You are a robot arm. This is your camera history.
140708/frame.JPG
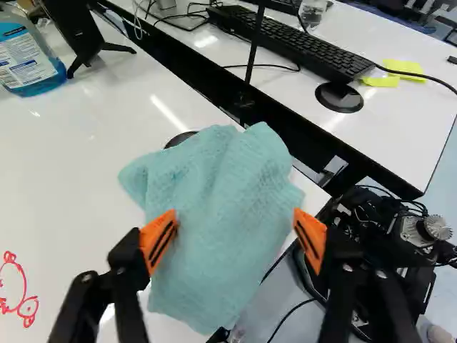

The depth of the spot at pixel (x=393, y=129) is 286 millimeters.
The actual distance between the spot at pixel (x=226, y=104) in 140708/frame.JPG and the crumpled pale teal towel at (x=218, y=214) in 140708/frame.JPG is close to 263 millimeters.
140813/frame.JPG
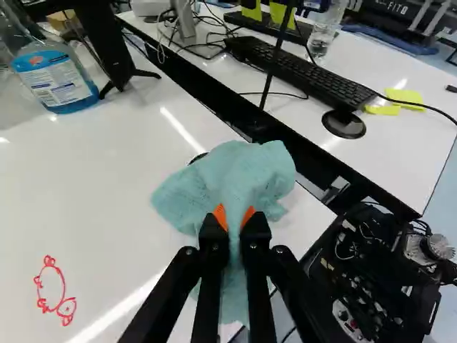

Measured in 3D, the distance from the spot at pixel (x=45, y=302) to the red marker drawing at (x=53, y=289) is 15 millimeters.
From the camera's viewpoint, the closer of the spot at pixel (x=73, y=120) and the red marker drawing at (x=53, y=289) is the red marker drawing at (x=53, y=289).
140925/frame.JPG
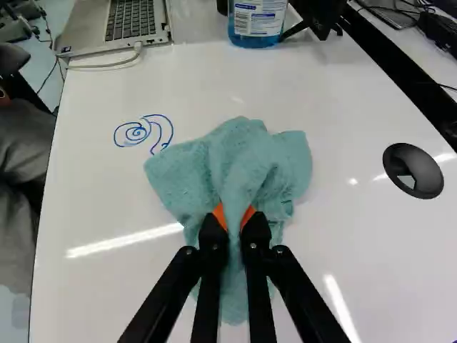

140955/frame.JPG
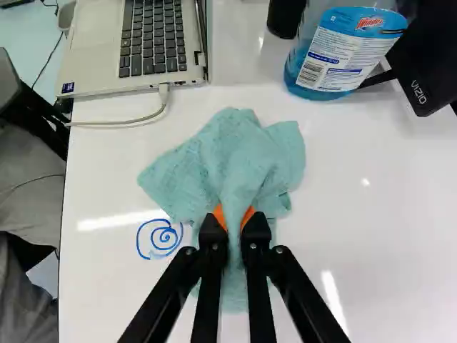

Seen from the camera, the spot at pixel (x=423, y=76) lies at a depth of 196 millimeters.
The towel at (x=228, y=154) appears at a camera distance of 185 millimeters.
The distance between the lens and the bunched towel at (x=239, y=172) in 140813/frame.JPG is 179 millimeters.
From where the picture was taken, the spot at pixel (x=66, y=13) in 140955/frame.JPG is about 871 millimeters away.
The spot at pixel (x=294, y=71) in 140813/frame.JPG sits 414 millimeters from the camera.
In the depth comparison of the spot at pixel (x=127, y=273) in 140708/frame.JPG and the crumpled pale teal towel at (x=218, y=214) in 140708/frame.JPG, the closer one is the spot at pixel (x=127, y=273) in 140708/frame.JPG.
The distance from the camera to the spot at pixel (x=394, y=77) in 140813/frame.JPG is 480 millimeters.
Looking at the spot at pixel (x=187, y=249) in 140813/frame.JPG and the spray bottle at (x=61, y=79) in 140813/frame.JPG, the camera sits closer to the spot at pixel (x=187, y=249) in 140813/frame.JPG.
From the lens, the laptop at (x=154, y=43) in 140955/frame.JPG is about 265 millimeters away.
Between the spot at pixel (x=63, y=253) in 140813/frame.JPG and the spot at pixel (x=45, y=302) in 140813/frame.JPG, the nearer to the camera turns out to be the spot at pixel (x=45, y=302) in 140813/frame.JPG.
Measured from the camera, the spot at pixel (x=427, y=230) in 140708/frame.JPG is 520 millimeters away.
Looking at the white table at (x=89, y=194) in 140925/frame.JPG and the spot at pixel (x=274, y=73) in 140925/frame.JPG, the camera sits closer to the white table at (x=89, y=194) in 140925/frame.JPG.
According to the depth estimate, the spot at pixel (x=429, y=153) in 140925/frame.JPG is 254 millimeters from the camera.
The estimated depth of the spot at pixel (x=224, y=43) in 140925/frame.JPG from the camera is 354 millimeters.
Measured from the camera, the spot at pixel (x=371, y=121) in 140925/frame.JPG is 277 millimeters away.
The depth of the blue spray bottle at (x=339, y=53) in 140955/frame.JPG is 189 millimeters.
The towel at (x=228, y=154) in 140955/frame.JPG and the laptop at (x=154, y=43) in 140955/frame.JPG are 236 millimeters apart.
